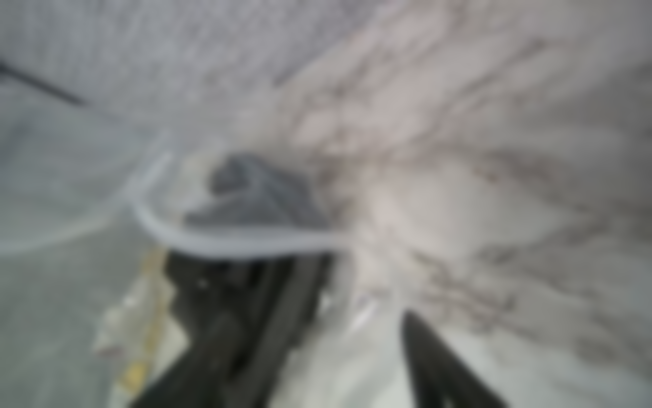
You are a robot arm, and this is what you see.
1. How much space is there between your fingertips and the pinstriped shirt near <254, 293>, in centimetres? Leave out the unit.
16.9
